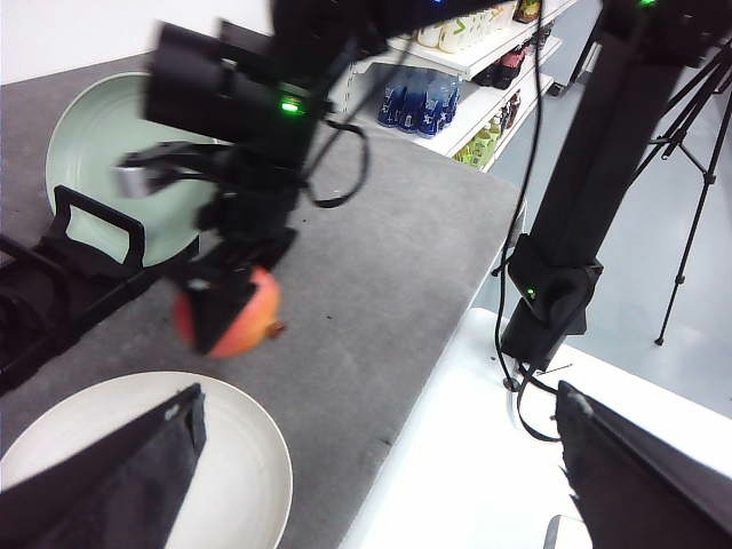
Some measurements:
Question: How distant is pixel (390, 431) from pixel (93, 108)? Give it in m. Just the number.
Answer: 0.467

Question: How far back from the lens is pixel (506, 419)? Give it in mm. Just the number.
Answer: 528

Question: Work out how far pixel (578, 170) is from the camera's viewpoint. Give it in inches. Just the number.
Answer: 17.3

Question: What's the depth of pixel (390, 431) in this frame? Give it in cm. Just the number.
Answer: 48.4

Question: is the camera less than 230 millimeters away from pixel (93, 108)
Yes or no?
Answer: no

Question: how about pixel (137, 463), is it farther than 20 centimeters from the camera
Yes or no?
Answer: no

